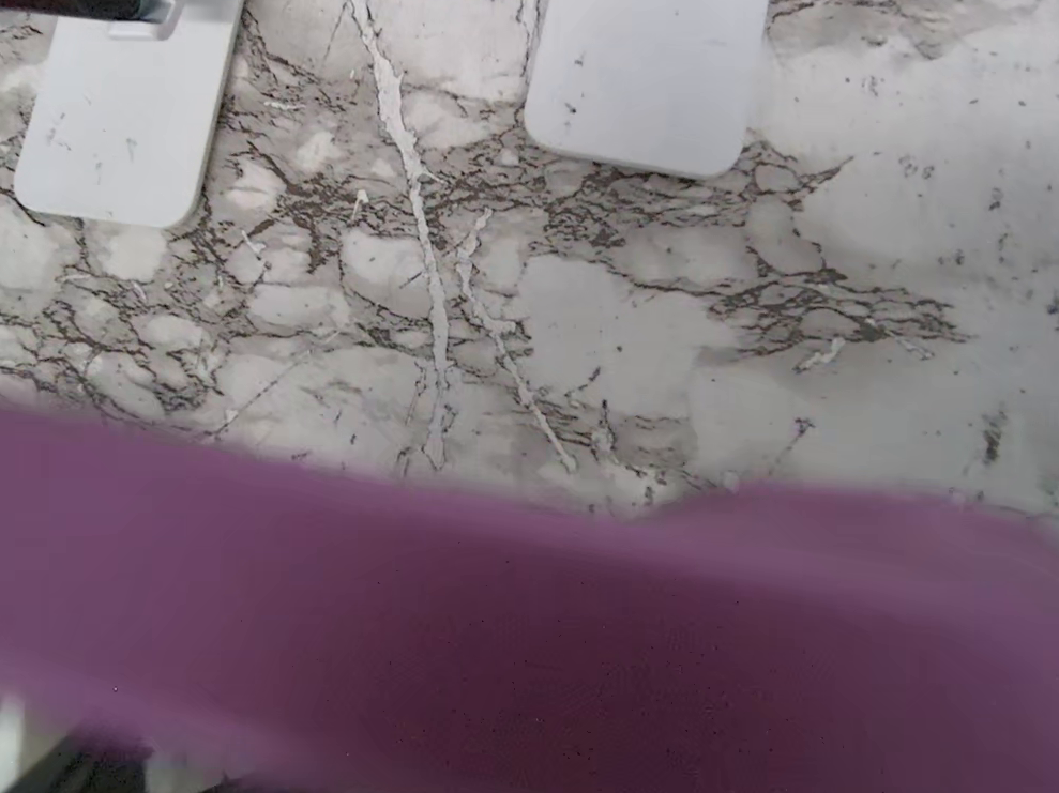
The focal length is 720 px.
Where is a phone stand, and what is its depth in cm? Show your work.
Pixel: (640, 96)
Opposite edges: (542, 23), (758, 67)
Span in pixels = √((758 − 542)² + (67 − 23)²) = 220 px
True span ≈ 6.9 cm
Distance = focal length × true span / span in pixels = 720 × 6.9 / 220 = 22.6 cm
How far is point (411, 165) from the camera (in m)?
0.239
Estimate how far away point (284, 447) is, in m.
0.226
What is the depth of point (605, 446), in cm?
21.4
